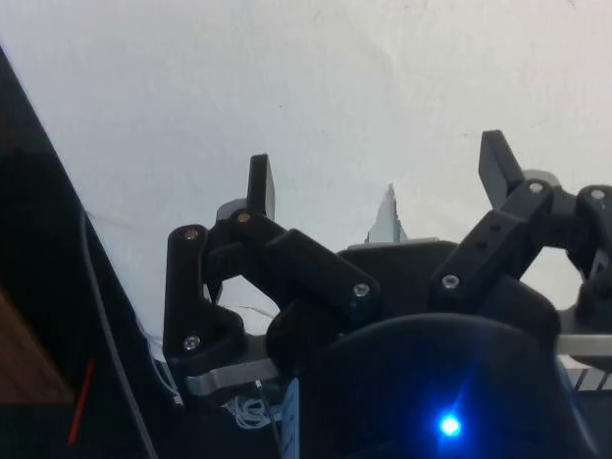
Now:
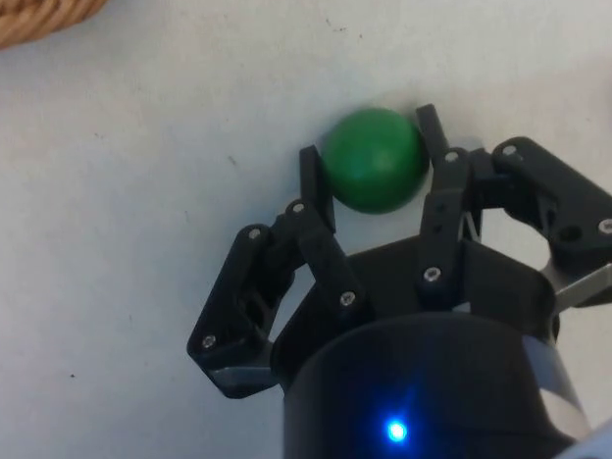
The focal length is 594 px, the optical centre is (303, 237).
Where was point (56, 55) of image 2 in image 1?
out of view
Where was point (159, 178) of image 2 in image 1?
out of view
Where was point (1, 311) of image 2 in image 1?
out of view
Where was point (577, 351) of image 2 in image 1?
[468, 58]
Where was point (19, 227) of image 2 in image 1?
out of view
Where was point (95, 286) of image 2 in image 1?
out of view
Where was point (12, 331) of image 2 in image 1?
out of view
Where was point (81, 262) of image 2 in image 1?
out of view
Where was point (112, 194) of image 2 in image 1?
out of view
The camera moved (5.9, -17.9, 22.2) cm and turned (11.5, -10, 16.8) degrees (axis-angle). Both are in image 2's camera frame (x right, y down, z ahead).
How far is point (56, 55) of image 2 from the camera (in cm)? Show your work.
In image 1: out of view, so can't triangulate
Estimated depth ≈ 23.3 cm
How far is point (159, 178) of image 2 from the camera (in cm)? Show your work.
In image 1: out of view, so can't triangulate
Estimated depth ≈ 26.8 cm
